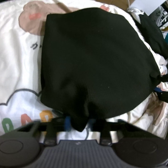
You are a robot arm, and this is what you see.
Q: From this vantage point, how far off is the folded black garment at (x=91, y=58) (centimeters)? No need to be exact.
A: It's about 17 centimeters away.
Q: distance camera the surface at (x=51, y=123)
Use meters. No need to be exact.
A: Close to 0.08 meters.
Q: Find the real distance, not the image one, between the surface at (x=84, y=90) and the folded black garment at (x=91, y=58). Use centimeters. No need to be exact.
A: Roughly 6 centimeters in a straight line.
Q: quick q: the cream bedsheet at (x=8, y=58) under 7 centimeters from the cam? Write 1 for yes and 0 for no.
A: 0
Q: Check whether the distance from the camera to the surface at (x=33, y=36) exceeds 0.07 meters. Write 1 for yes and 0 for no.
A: 1
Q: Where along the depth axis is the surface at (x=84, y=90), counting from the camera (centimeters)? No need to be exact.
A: Approximately 14 centimeters.
